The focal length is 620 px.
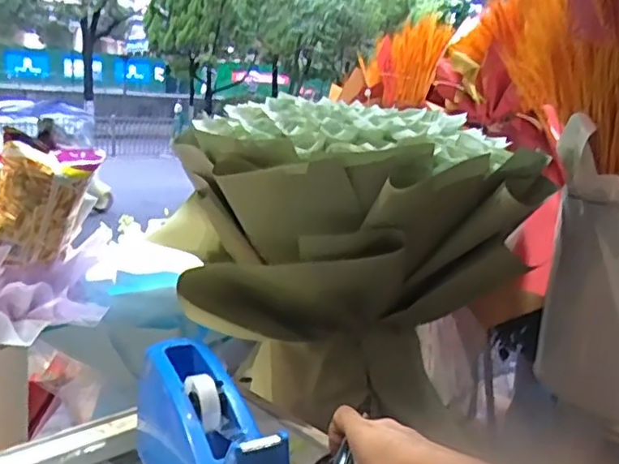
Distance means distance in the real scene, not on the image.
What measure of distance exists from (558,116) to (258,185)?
42.4 centimetres

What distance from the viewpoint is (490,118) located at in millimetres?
1483

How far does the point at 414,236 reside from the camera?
0.655 m

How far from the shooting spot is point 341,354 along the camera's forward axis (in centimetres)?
78.1

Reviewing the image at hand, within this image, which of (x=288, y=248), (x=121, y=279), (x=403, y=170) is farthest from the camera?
(x=121, y=279)

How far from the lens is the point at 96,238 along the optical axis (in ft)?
4.764

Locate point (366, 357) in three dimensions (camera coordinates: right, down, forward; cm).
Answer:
(7.3, 16.1, 79.8)

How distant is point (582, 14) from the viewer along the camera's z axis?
2.129ft

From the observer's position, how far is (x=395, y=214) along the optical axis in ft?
2.051

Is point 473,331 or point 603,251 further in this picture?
point 473,331

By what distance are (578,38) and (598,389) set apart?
0.409 meters

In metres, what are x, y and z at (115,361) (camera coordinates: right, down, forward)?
(-0.321, 0.214, 1.022)

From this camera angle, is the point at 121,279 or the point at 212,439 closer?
the point at 212,439

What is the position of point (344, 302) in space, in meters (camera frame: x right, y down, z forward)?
(0.039, 0.079, 0.689)

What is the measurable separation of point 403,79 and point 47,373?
4.214 ft

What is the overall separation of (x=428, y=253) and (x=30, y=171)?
1.773ft

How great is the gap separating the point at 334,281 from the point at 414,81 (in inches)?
47.83

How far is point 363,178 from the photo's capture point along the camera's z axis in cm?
62.9

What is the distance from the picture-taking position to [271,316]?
2.530ft

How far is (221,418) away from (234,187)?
9.96 inches

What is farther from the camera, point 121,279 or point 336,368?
point 121,279

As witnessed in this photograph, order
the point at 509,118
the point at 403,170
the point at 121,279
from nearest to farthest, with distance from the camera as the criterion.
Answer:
the point at 403,170 < the point at 121,279 < the point at 509,118

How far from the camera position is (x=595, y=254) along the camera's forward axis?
2.449 feet
